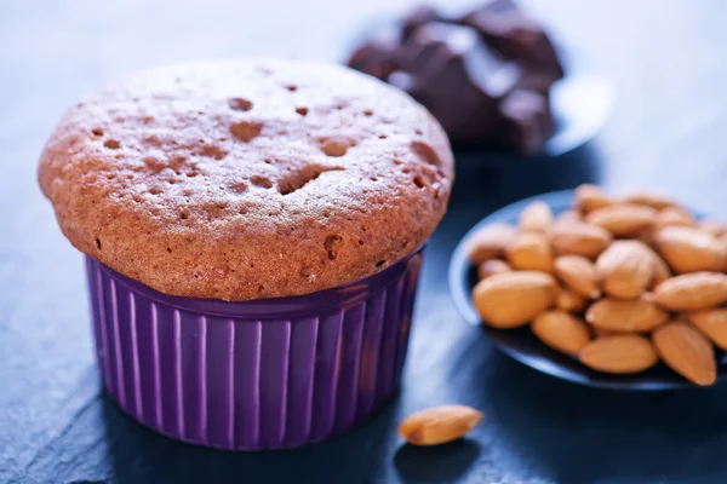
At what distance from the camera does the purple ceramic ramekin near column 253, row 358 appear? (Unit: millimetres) 361mm
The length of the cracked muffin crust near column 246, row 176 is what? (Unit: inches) 4in
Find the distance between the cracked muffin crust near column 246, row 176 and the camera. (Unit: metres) 0.36m
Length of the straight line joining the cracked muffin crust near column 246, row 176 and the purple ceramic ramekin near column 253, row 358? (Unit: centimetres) 4cm
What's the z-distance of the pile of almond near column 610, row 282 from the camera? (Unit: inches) 16in
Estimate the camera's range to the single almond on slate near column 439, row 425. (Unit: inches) 15in
